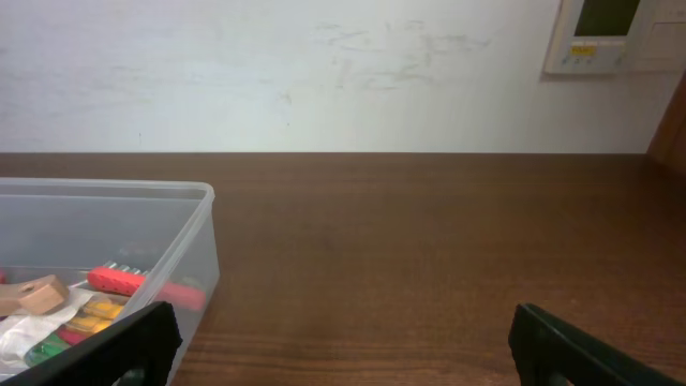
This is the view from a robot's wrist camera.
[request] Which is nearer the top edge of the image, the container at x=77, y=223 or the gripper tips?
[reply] the container at x=77, y=223
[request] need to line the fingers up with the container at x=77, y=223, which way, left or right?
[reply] left
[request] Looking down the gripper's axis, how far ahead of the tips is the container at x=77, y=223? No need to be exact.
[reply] 8 in
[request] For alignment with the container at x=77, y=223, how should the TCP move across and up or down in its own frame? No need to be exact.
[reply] 10 in left / 4 in down
